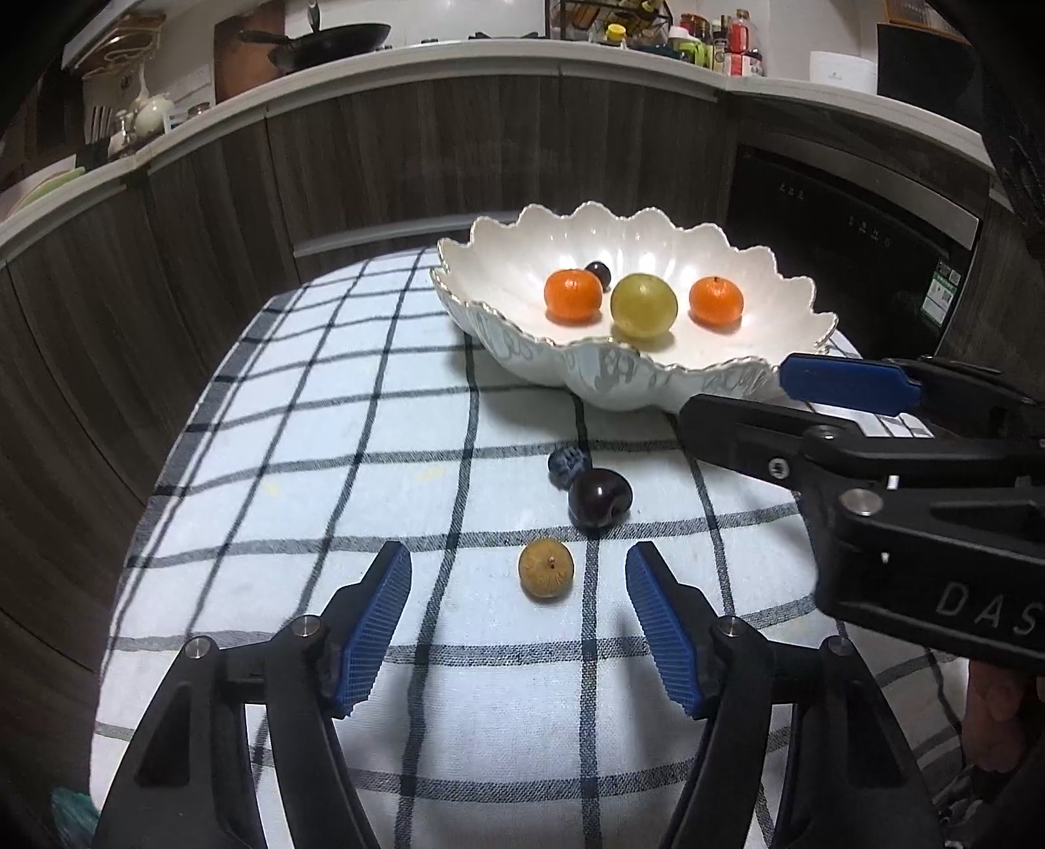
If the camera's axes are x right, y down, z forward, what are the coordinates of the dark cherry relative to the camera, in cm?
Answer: (3.4, 2.3, 16.4)
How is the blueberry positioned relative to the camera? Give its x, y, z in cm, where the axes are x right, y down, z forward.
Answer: (2.5, 0.9, 18.7)
